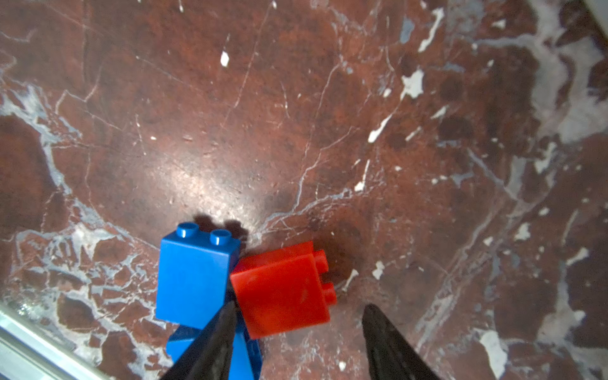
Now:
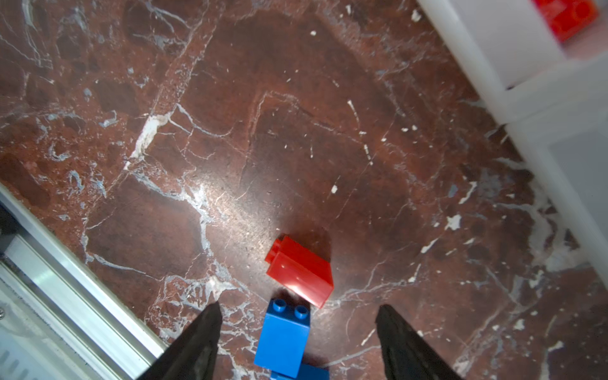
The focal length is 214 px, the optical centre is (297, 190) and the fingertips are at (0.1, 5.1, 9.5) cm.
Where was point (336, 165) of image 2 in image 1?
[221, 17]
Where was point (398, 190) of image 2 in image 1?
[322, 45]
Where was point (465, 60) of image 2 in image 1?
out of view
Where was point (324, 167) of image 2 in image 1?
[204, 24]
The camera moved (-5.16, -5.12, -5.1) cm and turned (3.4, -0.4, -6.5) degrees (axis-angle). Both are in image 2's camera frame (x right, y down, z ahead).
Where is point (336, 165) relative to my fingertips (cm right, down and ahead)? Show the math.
Same point in image 1: (221, 17)
Lens distortion: small
With the camera's turn undone = (221, 17) rotated by (-3.4, 0.4, 6.5) degrees = (244, 30)
Shift in y = 30 - 165 = -135 px
Pixels from centre = 30 - 190 = -160 px
Depth = (focal length * move down - pixels from centre * move ahead) / shift = (214 * (-5.12) - (-160) * (-5.1)) / (-135) = (-1095.68 - 816) / (-135) = -1911.68 / (-135) = 14.2 cm
Right of the camera = (x - centre x) * depth / focal length = (336 - 297) * 14.2 / 214 = 2.6 cm
Down from the camera = (y - centre y) * depth / focal length = (165 - 190) * 14.2 / 214 = -1.7 cm
Offset = (right, down, depth) - fingertips = (2.6, -1.7, 14.2) - (0.1, 5.1, 9.5) = (2.5, -6.8, 4.7) cm
Would closing now pinch that exact spot? no
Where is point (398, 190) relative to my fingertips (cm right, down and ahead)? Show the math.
Same point in image 1: (322, 45)
Lens distortion: small
With the camera's turn undone = (322, 45) rotated by (-3.4, 0.4, 6.5) degrees = (338, 66)
Shift in y = 66 - 190 = -124 px
Pixels from centre = 66 - 190 = -124 px
Depth = (focal length * move down - pixels from centre * move ahead) / shift = (214 * (-5.12) - (-124) * (-5.1)) / (-124) = (-1095.68 - 632.4) / (-124) = -1728.08 / (-124) = 13.9 cm
Right of the camera = (x - centre x) * depth / focal length = (398 - 297) * 13.9 / 214 = 6.6 cm
Down from the camera = (y - centre y) * depth / focal length = (190 - 190) * 13.9 / 214 = 0.0 cm
Offset = (right, down, depth) - fingertips = (6.6, 0.0, 13.9) - (0.1, 5.1, 9.5) = (6.5, -5.1, 4.4) cm
Would closing now pinch that exact spot? no
